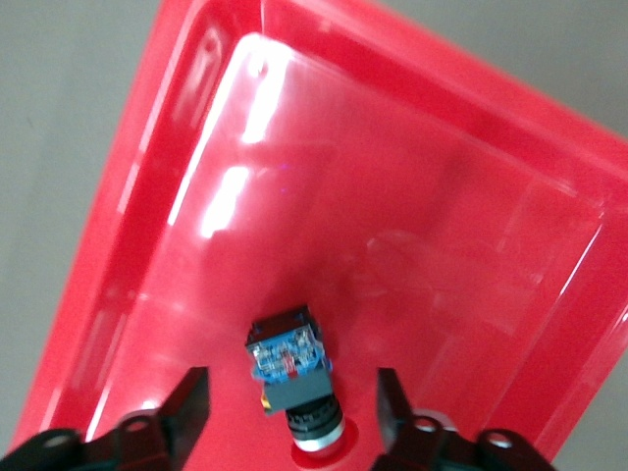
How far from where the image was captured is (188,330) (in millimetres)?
203

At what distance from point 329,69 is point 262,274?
0.106 meters

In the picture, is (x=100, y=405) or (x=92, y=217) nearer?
(x=92, y=217)

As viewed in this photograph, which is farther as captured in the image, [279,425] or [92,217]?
[279,425]

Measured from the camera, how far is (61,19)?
6.67 inches

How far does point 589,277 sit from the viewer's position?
20.4cm

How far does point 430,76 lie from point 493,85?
2.7 centimetres

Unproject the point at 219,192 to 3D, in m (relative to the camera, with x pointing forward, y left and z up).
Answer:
(0.189, 0.049, 0.023)

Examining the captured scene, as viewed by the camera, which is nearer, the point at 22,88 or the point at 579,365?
the point at 22,88

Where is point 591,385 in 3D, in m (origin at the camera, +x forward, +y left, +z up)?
(0.193, -0.141, -0.075)

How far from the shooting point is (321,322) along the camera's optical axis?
0.207 meters

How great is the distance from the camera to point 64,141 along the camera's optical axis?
0.591 feet

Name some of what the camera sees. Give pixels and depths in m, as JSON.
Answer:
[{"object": "red-capped button", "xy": [289, 365], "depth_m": 0.179}, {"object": "red tray", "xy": [392, 196], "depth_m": 0.195}]

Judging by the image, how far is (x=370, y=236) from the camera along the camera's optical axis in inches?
7.81

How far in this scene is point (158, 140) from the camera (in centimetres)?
16.4

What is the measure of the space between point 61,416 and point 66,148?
13.2 centimetres

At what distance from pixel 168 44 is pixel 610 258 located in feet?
0.772

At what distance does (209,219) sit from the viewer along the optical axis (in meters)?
0.191
